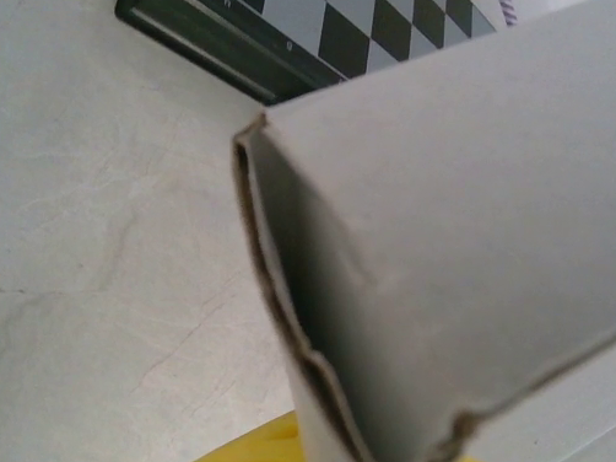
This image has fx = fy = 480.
The estimated depth of the spot at pixel (157, 370) from the camera is 0.231 m.
The estimated depth of the spot at pixel (71, 430) from the camera is 0.202 m.
The estimated depth of the spot at pixel (71, 347) from the camera is 0.209 m.
The estimated depth of the spot at pixel (172, 213) from the camera is 0.252 m.
The estimated depth of the spot at pixel (120, 125) from the camera is 0.242 m.
The estimated depth of the spot at pixel (149, 460) from the camera is 0.221 m.
